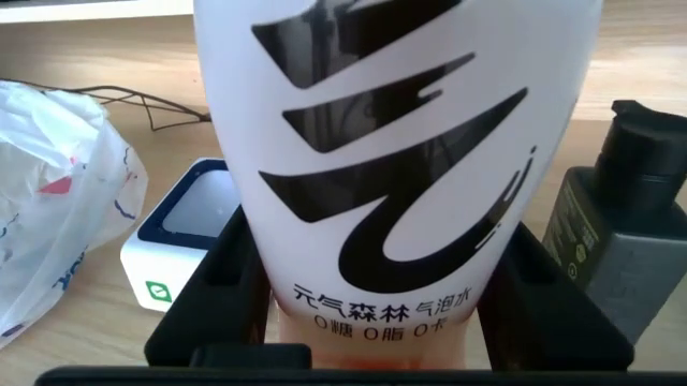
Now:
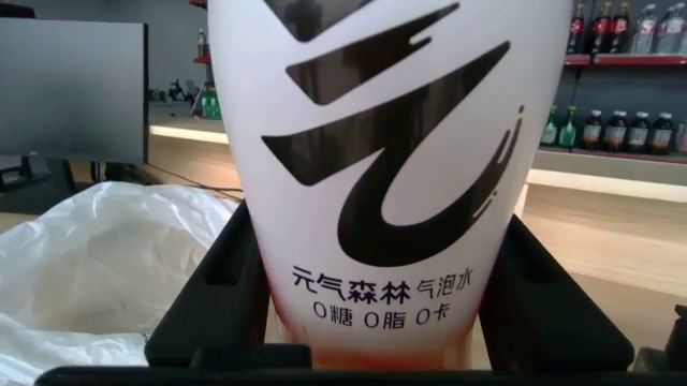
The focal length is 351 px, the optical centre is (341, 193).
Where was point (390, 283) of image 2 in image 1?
moved
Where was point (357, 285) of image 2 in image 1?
moved
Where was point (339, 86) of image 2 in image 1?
moved
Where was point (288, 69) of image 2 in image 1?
moved
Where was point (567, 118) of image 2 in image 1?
out of view
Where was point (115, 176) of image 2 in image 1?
out of view
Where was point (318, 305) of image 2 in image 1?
moved
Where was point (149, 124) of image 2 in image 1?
out of view
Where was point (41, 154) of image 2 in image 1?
out of view
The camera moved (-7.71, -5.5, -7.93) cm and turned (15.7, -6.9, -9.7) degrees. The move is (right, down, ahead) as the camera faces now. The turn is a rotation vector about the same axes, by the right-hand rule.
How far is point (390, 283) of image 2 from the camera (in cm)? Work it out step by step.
Same point in image 1: it moved, so can't triangulate
Depth by eye ≈ 7.1 cm
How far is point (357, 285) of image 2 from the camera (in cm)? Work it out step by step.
Same point in image 1: it moved, so can't triangulate
Depth by eye ≈ 7.2 cm
